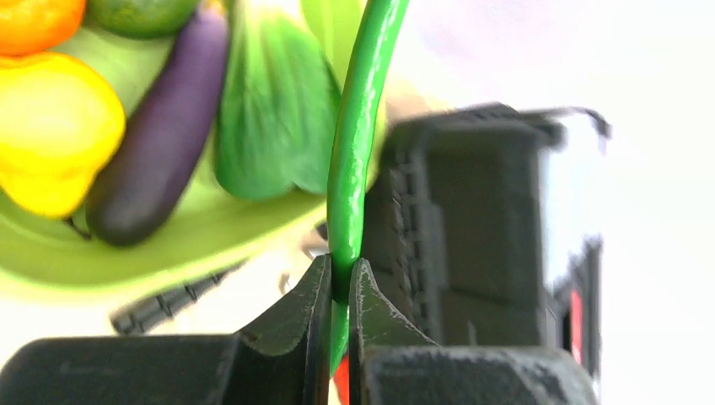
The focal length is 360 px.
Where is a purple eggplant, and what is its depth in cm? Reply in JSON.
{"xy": [160, 143], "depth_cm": 23.0}
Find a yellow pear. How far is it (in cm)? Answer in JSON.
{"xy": [51, 126], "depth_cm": 17.6}
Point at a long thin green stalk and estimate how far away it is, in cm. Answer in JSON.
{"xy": [358, 143], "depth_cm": 11.7}
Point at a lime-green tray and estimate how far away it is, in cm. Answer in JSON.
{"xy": [169, 253], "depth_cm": 22.7}
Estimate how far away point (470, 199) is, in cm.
27.2
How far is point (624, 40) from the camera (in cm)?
37.4
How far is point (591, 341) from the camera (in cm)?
36.0
